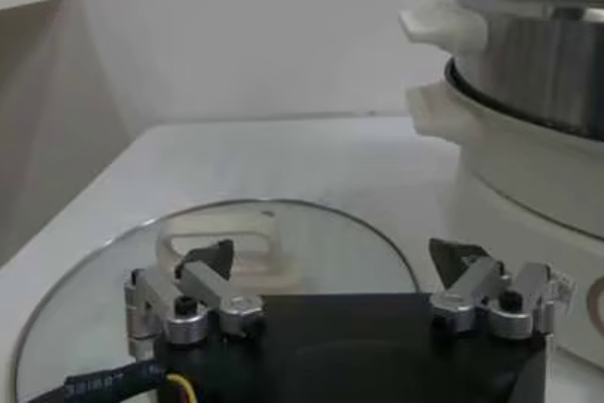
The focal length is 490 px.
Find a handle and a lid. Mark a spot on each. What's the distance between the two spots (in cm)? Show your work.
Handle: at (440, 24), depth ≈ 29.6 cm
Lid: at (310, 251), depth ≈ 41.2 cm
Difference across the image ≈ 18.2 cm
Depth difference = 41.2 - 29.6 = 11.6 cm
Distance = √(difference across the image² + depth difference²) = √(18.2² + 11.6²) = 21.6 cm
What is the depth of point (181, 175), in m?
0.568
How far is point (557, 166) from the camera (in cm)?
26.2
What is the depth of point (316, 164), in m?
0.569
